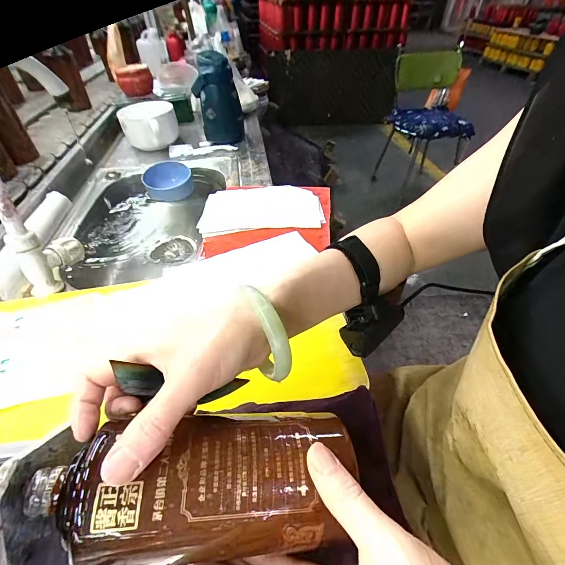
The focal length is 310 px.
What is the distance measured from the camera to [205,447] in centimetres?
18.2

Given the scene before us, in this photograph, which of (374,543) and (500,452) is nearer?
(374,543)

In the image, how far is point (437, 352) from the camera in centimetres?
106.4

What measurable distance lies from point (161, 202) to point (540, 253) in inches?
27.25

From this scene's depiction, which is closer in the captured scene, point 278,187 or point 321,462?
point 321,462

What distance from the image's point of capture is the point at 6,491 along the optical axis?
0.167m

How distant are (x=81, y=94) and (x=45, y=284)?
0.892 m

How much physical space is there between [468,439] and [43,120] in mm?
1348

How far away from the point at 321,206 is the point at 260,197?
141 mm

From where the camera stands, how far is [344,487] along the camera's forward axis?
0.165 metres

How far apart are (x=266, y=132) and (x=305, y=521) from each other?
1852mm

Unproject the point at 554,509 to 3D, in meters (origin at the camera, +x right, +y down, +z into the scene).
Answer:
(0.137, 0.114, 0.154)

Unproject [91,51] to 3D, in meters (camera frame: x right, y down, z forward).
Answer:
(-1.003, -1.212, 1.604)

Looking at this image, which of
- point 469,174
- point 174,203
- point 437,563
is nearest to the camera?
point 437,563

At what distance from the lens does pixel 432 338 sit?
1105 millimetres

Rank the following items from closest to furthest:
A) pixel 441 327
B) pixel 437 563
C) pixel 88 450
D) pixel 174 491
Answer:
pixel 437 563
pixel 174 491
pixel 88 450
pixel 441 327

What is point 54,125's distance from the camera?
100.1cm

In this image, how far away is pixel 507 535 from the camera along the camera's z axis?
25.3 centimetres

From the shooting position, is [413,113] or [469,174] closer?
[469,174]

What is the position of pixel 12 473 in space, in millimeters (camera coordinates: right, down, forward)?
(-152, 108, 172)

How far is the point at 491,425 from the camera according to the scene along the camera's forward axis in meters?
0.191

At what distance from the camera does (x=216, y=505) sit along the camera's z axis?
16.7 cm

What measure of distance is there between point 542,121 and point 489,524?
324mm
